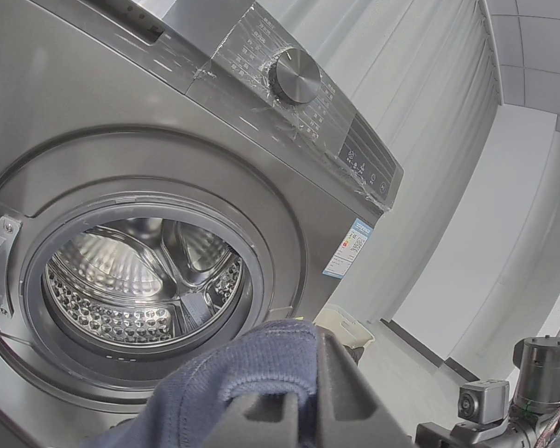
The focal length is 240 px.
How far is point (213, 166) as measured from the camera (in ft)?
0.808

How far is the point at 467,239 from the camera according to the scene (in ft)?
6.274

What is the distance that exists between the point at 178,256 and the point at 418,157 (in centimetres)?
143.2

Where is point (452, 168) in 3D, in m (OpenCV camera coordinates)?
(1.441, -0.447, 1.671)

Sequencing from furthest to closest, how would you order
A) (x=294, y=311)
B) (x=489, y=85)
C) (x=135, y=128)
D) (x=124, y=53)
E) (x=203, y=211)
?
1. (x=489, y=85)
2. (x=294, y=311)
3. (x=203, y=211)
4. (x=135, y=128)
5. (x=124, y=53)

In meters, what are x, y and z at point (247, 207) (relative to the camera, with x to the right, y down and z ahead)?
(-0.039, -0.020, 0.289)

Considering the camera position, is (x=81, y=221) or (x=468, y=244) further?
(x=468, y=244)

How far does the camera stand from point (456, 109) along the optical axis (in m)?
1.375

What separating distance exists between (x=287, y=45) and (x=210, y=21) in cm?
8.6

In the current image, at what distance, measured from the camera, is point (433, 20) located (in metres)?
0.928

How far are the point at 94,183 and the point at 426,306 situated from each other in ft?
8.295

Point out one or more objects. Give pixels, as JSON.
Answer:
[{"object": "blue cloth", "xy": [229, 394]}]

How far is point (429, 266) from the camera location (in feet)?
6.839

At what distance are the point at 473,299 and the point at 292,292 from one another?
2268mm

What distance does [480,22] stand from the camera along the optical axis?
3.844 feet

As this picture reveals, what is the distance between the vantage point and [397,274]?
182.3 centimetres

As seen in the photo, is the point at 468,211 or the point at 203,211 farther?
the point at 468,211

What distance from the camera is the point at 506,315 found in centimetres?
159.5
